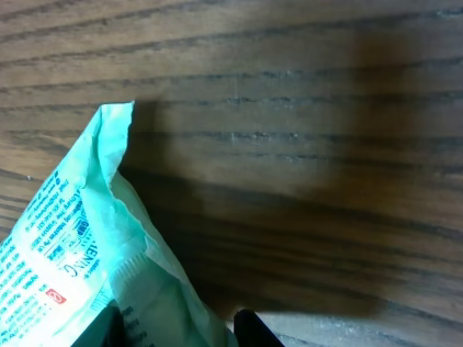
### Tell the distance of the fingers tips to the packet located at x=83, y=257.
The gap is 33 mm.

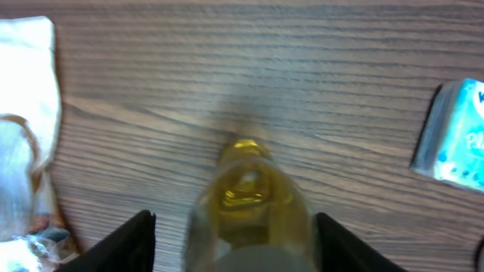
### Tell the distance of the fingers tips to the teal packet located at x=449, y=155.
The gap is 170 mm.

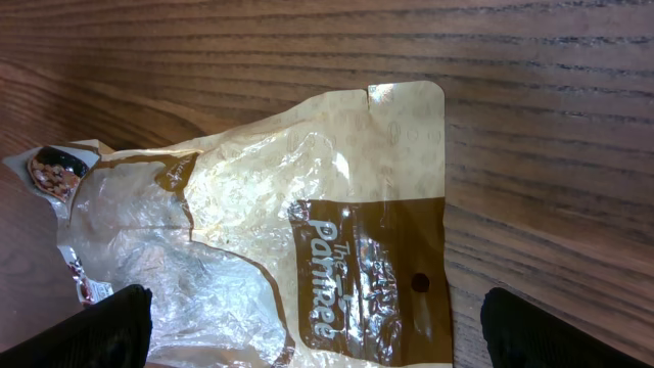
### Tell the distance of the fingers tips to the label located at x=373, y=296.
The gap is 46 mm.

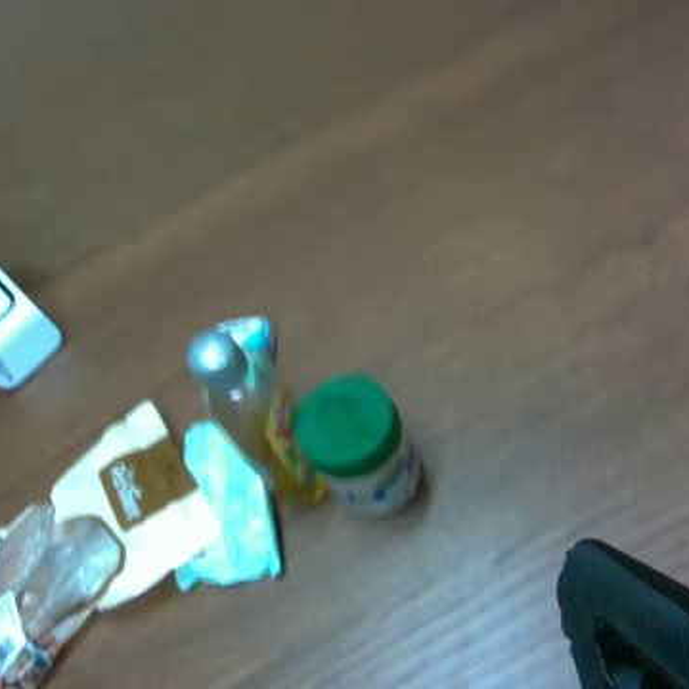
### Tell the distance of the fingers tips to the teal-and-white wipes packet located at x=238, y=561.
The gap is 363 mm.

